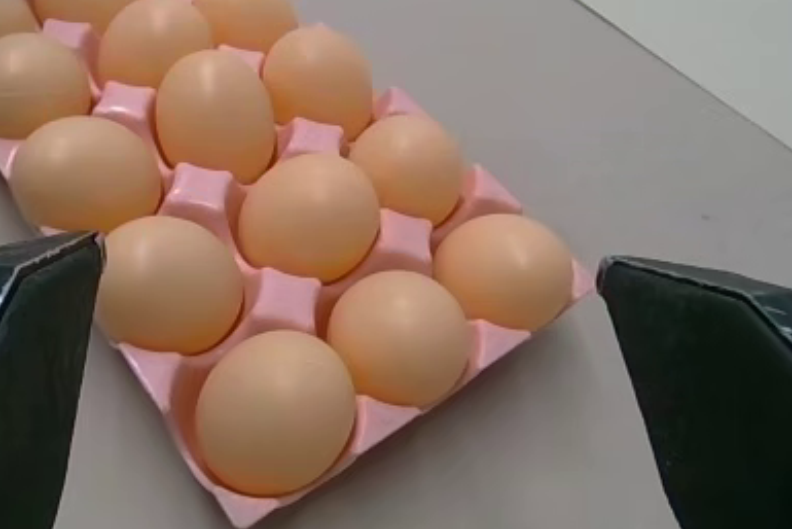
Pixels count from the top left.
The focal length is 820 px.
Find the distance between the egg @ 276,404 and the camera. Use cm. 19.8 centimeters
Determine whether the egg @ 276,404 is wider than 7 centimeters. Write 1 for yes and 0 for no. 0
